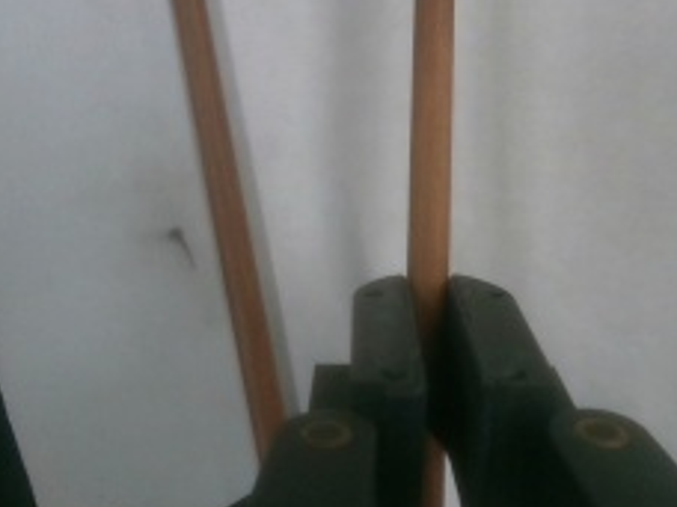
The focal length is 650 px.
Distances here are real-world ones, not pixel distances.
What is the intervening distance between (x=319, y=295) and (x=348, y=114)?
40mm

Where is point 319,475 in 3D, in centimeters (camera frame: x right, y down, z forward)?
(-0.2, 2.2, 6.3)

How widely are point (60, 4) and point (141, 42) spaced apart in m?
0.018

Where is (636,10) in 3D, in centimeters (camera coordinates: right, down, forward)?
(6.6, -5.4, 14.2)

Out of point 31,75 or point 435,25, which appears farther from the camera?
point 31,75

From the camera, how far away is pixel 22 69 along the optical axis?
0.455ft

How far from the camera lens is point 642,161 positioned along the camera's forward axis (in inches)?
5.65

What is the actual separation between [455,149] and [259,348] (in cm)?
6.2

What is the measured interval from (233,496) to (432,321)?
7.2cm

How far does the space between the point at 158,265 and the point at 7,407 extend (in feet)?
0.149

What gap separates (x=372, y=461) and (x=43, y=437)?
0.104 m

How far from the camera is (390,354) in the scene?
0.081 m

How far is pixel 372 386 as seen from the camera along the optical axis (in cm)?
7.5

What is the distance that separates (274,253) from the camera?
142 mm

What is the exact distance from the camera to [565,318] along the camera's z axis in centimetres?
14.4

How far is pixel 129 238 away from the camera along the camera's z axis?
14.1 centimetres

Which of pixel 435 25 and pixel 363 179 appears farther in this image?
pixel 363 179

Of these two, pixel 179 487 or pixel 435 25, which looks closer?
pixel 435 25

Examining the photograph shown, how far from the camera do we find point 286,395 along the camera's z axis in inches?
5.64

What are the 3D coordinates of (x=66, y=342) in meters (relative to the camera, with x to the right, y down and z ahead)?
(-0.059, 0.019, 0.141)

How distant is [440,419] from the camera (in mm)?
95
